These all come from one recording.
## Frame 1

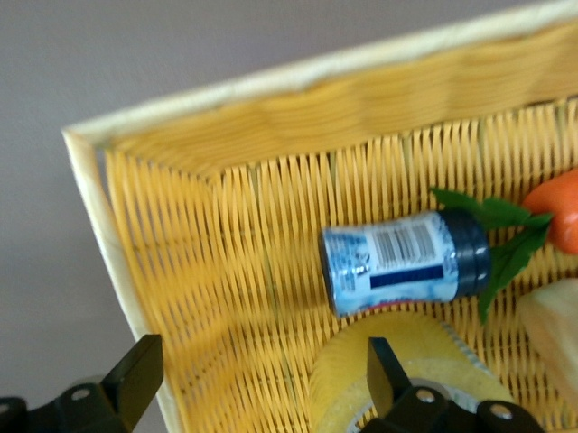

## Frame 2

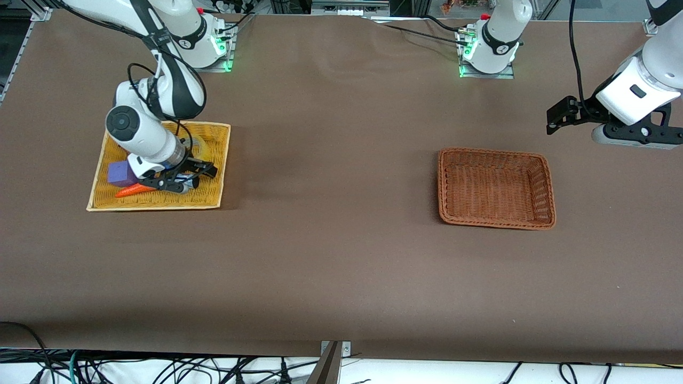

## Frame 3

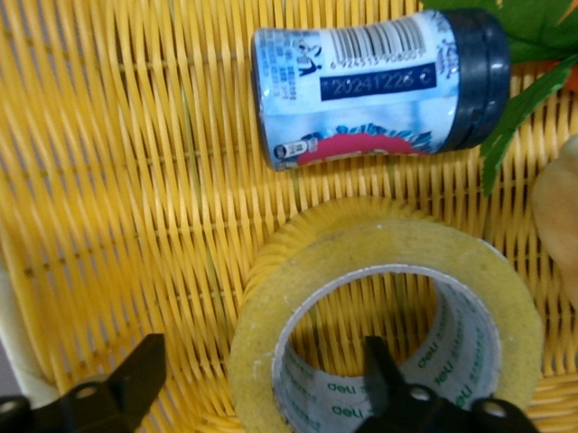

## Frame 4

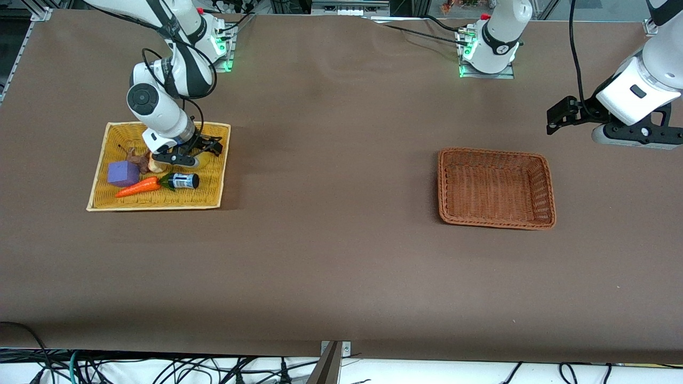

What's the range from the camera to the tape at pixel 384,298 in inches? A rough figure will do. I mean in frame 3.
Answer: 7 in
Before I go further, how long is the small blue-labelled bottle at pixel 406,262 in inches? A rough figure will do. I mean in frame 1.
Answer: 3 in
